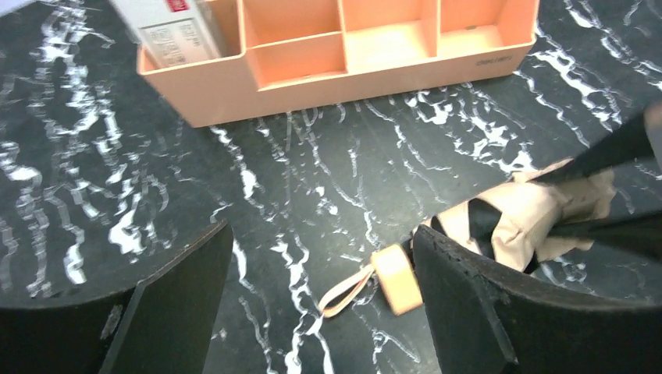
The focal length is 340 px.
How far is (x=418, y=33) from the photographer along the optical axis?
0.320m

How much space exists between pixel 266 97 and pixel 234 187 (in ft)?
0.292

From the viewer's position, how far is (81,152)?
1.135 ft

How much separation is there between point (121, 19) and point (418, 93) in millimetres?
357

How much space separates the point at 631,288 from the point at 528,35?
8.74 inches

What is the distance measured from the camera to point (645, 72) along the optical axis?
31.3 centimetres

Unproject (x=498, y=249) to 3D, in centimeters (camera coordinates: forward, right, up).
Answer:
(22.2, 11.5, -4.0)

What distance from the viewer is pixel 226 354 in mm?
273

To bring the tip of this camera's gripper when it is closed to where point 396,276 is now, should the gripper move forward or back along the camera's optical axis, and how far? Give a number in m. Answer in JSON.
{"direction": "forward", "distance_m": 0.101}

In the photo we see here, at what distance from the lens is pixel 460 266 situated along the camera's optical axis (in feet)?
0.320

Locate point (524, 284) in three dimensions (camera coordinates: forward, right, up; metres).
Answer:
(0.083, 0.050, -0.023)

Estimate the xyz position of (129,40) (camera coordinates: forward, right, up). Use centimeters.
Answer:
(38.6, -22.6, 17.4)

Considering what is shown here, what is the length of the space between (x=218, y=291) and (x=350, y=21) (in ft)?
0.905

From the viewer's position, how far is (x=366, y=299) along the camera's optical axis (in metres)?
0.276

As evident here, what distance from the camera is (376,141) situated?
1.043 ft

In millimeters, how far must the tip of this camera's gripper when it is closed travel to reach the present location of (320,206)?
154

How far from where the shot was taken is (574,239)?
22.6 centimetres

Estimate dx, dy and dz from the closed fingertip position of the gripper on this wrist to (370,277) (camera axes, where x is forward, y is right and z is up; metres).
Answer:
(0.131, 0.040, -0.055)

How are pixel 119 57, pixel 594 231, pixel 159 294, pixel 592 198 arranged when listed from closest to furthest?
pixel 159 294 → pixel 594 231 → pixel 592 198 → pixel 119 57

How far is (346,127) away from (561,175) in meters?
0.180

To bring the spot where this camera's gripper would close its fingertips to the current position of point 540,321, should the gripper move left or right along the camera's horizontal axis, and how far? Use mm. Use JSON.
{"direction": "right", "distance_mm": 42}

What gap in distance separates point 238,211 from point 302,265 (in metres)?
0.078

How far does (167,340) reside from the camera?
93 mm

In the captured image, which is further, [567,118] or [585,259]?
[567,118]

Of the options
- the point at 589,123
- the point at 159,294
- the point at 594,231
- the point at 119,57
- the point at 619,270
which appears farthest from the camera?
the point at 119,57

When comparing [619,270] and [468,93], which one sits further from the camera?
[468,93]

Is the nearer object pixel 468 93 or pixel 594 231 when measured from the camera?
pixel 594 231
